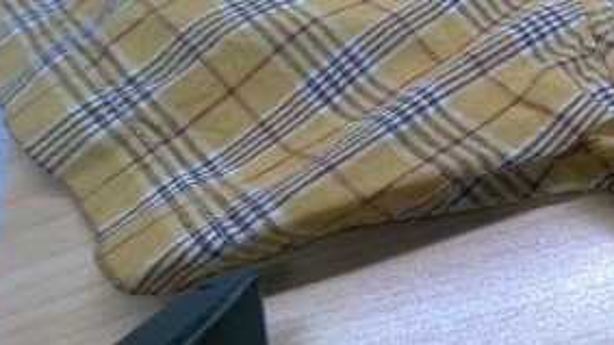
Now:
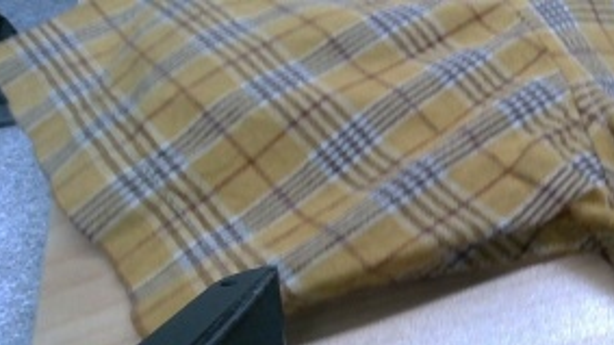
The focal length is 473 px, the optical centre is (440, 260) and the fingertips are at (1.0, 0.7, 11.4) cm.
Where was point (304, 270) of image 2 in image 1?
[291, 200]
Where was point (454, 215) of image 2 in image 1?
[459, 145]
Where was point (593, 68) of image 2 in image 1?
out of view
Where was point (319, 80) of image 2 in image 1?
[307, 2]
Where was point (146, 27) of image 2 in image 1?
out of view
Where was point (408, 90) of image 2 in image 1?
[407, 14]
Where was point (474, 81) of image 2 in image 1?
[479, 6]
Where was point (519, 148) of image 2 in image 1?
[530, 76]
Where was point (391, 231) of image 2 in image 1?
[388, 160]
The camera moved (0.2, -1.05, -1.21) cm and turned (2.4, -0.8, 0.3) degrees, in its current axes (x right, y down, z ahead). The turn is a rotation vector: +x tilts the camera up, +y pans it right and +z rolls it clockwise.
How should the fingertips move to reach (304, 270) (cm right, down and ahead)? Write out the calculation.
Match in image 1: (291, 200)
Lens distortion: small
Corrected for the turn = (291, 200) rotated by (-2.4, 0.8, -0.3) degrees = (299, 221)
Parallax in y = 221 − 270 = -49 px
Pixels from centre = 221 − 260 = -39 px
Depth = (focal length × move down − pixels from centre × move ahead) ÷ parallax = (473 × (-1.05) − (-39) × (-1.21)) ÷ (-49) = (-496.65 − 47.19) ÷ (-49) = -543.84 ÷ (-49) = 11.1 cm
Right of the camera = (x − centre x) × depth ÷ focal length = (304 − 440) × 11.1 ÷ 473 = -3.2 cm
Down from the camera = (y − centre y) × depth ÷ focal length = (270 − 260) × 11.1 ÷ 473 = 0.2 cm
From the fingertips = (right, down, depth) − fingertips = (-3.2, 0.2, 11.1) − (1.0, 0.7, 11.4) = (-4.2, -0.5, -0.3) cm
Would the fingertips close on that exact spot? maybe
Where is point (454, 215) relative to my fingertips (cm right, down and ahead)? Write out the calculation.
Match in image 1: (459, 145)
Lens distortion: small
Corrected for the turn = (459, 145) rotated by (-2.4, 0.8, -0.3) degrees = (465, 166)
Parallax in y = 166 − 215 = -49 px
Pixels from centre = 166 − 260 = -94 px
Depth = (focal length × move down − pixels from centre × move ahead) ÷ parallax = (473 × (-1.05) − (-94) × (-1.21)) ÷ (-49) = (-496.65 − 113.74) ÷ (-49) = -610.39 ÷ (-49) = 12.5 cm
Right of the camera = (x − centre x) × depth ÷ focal length = (454 − 440) × 12.5 ÷ 473 = 0.4 cm
Down from the camera = (y − centre y) × depth ÷ focal length = (215 − 260) × 12.5 ÷ 473 = -1.2 cm
From the fingertips = (right, down, depth) − fingertips = (0.4, -1.2, 12.5) − (1.0, 0.7, 11.4) = (-0.6, -1.9, 1.1) cm
Would the fingertips close on that exact spot? no
